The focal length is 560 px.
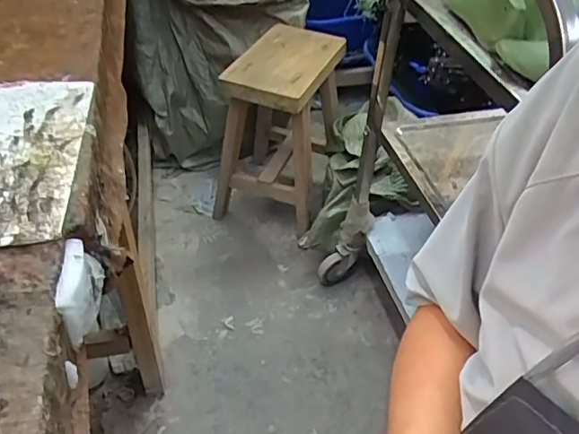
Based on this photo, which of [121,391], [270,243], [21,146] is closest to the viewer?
[21,146]

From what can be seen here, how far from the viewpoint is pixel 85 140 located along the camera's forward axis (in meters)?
0.621

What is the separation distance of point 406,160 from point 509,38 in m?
0.312

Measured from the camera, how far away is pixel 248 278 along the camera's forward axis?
54.26 inches

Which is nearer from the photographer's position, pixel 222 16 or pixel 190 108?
pixel 222 16

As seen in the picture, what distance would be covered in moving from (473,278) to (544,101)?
0.116m

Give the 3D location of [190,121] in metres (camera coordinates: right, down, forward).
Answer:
(-0.271, -0.262, 1.532)

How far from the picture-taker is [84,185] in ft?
1.935

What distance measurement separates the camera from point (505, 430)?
0.263 metres

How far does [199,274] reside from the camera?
1.385 meters

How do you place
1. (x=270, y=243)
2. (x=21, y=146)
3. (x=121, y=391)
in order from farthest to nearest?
(x=270, y=243), (x=121, y=391), (x=21, y=146)

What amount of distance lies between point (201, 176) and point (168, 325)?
19.13 inches

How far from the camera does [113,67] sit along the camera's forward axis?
872mm

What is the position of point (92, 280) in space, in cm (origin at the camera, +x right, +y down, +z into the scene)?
(-19.5, 6.2, 55.0)

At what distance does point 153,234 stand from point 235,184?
0.816 ft

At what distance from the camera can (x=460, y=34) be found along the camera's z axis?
82.7cm

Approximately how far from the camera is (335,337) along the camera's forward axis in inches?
49.96

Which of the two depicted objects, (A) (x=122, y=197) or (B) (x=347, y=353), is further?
(B) (x=347, y=353)

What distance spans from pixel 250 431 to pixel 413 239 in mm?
526

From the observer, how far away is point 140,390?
1.134 meters

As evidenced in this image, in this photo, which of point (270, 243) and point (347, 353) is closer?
point (347, 353)

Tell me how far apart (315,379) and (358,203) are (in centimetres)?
38.8

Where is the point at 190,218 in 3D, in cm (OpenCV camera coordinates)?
(-26.5, 0.4, 149.6)
